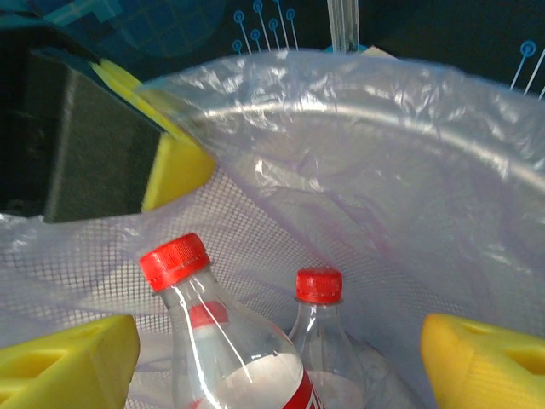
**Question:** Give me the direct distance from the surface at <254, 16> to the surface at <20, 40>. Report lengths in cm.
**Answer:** 50.8 cm.

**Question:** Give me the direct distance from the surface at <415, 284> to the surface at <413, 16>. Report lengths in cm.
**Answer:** 49.6 cm.

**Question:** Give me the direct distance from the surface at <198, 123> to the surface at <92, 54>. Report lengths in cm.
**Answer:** 5.3 cm.

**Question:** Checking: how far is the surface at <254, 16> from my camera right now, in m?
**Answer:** 0.542 m.

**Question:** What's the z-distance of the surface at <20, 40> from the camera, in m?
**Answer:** 0.108 m.

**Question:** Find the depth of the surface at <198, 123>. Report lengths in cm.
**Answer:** 13.6 cm.

